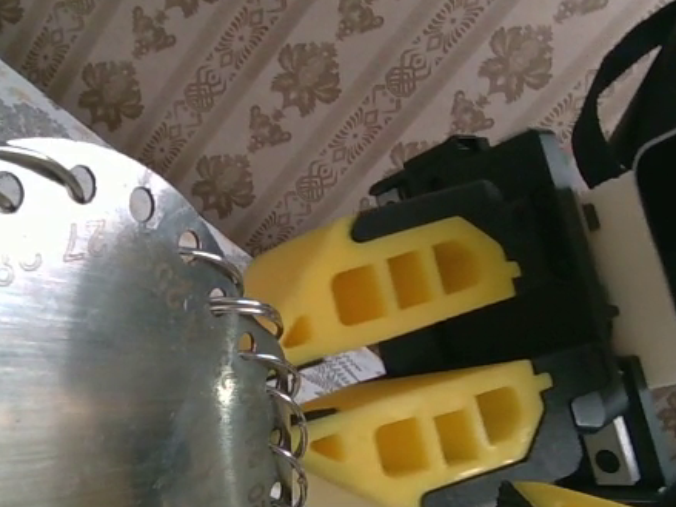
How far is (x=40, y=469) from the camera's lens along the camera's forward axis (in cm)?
5.6

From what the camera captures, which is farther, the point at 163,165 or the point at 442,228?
the point at 163,165

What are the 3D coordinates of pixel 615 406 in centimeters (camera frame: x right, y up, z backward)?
(6.5, -3.6, -14.2)

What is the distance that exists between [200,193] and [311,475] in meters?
0.543

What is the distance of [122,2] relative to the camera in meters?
0.564

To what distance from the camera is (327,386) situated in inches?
19.27

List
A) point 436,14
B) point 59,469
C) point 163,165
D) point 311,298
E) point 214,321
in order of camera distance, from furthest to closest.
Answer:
1. point 163,165
2. point 436,14
3. point 311,298
4. point 214,321
5. point 59,469

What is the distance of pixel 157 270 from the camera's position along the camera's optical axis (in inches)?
2.80

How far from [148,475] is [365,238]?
0.068 metres

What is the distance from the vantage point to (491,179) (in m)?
0.153

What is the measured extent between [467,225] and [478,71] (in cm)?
48.3

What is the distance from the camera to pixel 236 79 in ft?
1.915

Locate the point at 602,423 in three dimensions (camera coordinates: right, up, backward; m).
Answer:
(0.060, -0.039, -0.139)

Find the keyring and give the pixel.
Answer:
[93,430]

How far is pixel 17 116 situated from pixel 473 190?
0.450m

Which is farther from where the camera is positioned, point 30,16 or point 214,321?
point 30,16

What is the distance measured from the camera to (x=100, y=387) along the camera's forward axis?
0.207 feet

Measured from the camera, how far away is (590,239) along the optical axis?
0.149m
